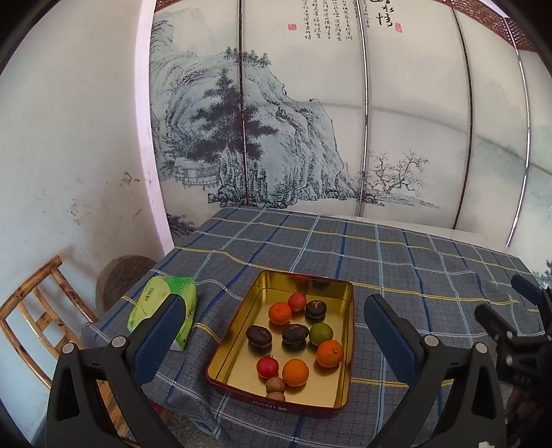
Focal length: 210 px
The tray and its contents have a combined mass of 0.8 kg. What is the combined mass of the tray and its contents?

0.8 kg

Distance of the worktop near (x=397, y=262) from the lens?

Close to 486 mm.

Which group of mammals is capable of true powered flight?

Bats

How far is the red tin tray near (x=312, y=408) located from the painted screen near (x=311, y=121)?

~853 mm

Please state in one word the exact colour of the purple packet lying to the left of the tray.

Green

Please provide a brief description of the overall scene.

A tray holding several rounded, fruit-like objects rests on a dark striped surface, with a patterned packet lying beside it. Behind the surface stands a tall, pale folding screen painted with trees and a rocky landscape. Dark gripper parts are visible in the foreground, and a wooden frame stands at the left.

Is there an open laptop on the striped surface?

No, there is not.

